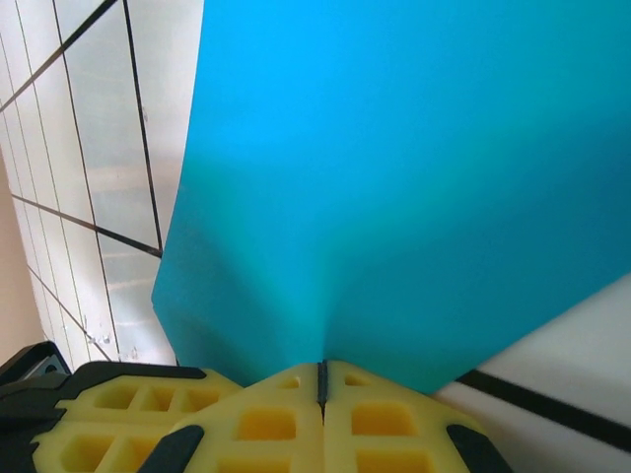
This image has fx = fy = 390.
Prompt: So how far away from us is the point at <361, 331> in this picture?
Response: 8.4 cm

Prompt: So how far away from us is the paper at <394, 197> in this picture?
Response: 7.0 cm

Prompt: So how far away from us is the point at <278, 287> in this picture?
Response: 10.3 cm

Prompt: So how far away from us is the point at <338, 69> in this picture?
Response: 7.3 cm

